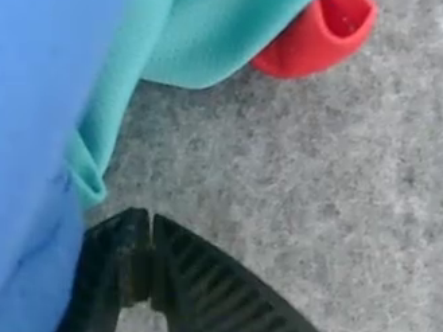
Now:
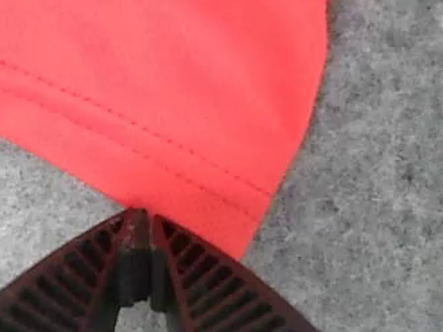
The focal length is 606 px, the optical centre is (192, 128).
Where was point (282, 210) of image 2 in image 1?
[283, 214]
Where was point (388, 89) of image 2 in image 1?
[389, 92]
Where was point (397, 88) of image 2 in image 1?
[398, 90]
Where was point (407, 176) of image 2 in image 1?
[408, 179]
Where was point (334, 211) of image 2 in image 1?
[336, 215]
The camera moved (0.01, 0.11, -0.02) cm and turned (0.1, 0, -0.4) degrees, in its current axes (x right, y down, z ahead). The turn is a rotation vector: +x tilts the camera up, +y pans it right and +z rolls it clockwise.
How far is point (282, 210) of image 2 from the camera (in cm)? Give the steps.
Same point in image 1: (283, 214)
Lens distortion: small
Without the rotation = (283, 214) rotated by (-0.1, 0, 0.4) degrees = (282, 216)
Shift in y = 216 - 210 = 6 px, too small to triangulate
Estimated depth ≈ 13.8 cm
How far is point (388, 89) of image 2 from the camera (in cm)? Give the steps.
Same point in image 1: (389, 92)
Lens distortion: small
Without the rotation = (389, 92) rotated by (-0.1, 0, 0.4) degrees = (389, 94)
Shift in y = 94 - 89 = 5 px, too small to triangulate
Estimated depth ≈ 14.3 cm
